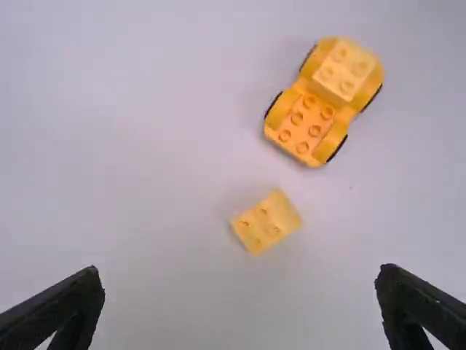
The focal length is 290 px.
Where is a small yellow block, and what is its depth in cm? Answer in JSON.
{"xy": [264, 225], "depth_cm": 20.8}
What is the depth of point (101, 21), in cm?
24.9
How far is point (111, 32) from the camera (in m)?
0.25
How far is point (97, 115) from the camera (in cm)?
24.2
